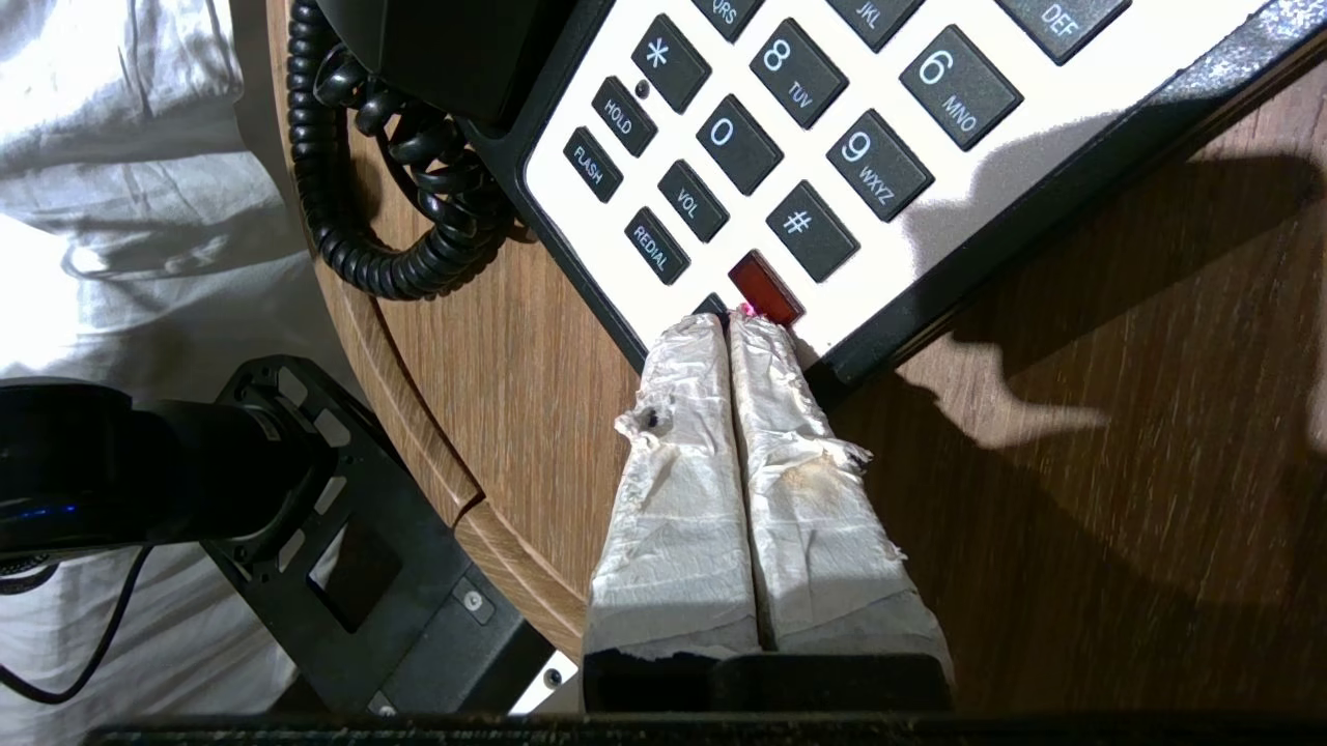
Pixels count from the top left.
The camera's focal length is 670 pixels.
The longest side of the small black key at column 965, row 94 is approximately 0.6 inches.
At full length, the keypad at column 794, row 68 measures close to 0.6 inches.
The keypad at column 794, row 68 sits 4.2 inches from the camera.
